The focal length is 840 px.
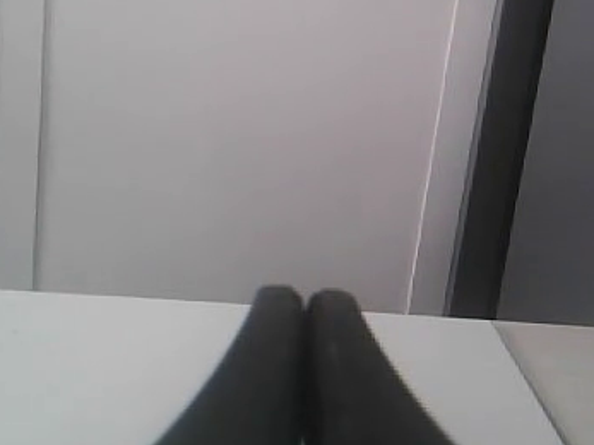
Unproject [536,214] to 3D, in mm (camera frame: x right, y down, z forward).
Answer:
(335, -11, 1186)

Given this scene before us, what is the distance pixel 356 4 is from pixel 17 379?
0.701m

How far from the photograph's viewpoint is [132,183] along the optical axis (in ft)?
3.994

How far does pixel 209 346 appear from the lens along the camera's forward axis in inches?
28.38

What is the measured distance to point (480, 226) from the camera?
122.7 cm

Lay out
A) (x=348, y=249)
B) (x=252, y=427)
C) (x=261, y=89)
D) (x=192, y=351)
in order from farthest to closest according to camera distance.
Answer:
1. (x=348, y=249)
2. (x=261, y=89)
3. (x=192, y=351)
4. (x=252, y=427)

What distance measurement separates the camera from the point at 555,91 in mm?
1124

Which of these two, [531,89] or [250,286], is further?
[250,286]

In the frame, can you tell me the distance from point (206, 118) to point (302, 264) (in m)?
0.265

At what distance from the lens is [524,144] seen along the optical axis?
1.166 metres

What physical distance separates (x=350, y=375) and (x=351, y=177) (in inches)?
44.96

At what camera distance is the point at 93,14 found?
1.121 metres

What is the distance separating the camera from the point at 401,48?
45.81 inches

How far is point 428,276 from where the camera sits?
4.245ft

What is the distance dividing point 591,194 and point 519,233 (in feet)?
0.383

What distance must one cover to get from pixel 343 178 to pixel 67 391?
0.660 metres

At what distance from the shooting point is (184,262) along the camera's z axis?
1267 mm

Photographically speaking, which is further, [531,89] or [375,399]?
[531,89]

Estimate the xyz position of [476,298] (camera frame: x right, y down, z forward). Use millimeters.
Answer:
(265, 111, 1264)

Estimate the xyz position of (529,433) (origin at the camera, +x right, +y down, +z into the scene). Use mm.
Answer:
(173, 155, 651)

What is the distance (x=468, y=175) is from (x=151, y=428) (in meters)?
0.734

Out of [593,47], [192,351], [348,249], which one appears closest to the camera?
[192,351]
